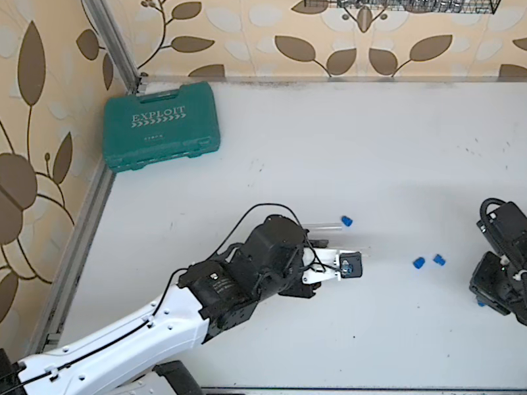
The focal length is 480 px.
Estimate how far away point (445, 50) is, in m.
1.20
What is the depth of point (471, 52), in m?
1.20
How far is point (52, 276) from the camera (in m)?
0.95
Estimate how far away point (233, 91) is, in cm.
121.8
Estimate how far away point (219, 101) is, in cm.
121.5
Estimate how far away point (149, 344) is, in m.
0.50
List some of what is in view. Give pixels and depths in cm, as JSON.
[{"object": "green plastic tool case", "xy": [147, 127], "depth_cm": 107.4}]
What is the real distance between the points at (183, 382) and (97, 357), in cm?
24.0
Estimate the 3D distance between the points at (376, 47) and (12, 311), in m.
0.91
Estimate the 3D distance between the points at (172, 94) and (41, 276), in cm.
46.5
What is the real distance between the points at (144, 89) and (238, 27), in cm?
29.9
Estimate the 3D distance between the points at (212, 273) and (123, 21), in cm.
77.4
